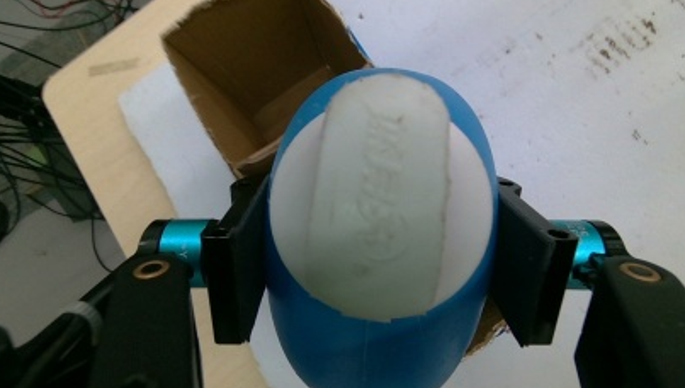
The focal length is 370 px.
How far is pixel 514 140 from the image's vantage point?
348mm

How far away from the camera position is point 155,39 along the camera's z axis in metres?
0.42

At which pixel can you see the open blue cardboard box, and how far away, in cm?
(259, 68), 31.0 cm

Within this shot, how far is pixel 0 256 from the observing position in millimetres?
1177

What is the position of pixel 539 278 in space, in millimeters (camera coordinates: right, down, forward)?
(41, 17, 77)

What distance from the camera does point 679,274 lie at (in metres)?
0.32

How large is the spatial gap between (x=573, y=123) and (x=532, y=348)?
209 millimetres

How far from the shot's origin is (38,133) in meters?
1.06

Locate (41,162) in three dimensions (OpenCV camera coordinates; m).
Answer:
(-0.885, -0.093, 1.066)

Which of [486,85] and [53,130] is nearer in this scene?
[486,85]

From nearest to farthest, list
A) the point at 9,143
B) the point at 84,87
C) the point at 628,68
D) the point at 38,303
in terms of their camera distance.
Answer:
the point at 628,68 < the point at 84,87 < the point at 9,143 < the point at 38,303

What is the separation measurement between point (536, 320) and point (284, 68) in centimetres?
30.2

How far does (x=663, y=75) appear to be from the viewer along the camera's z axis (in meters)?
0.34

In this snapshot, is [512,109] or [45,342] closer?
[45,342]

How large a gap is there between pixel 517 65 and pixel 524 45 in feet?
0.07

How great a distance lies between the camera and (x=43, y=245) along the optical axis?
1162 mm

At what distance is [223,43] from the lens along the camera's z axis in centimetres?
26.0

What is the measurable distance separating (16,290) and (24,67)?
0.73 m
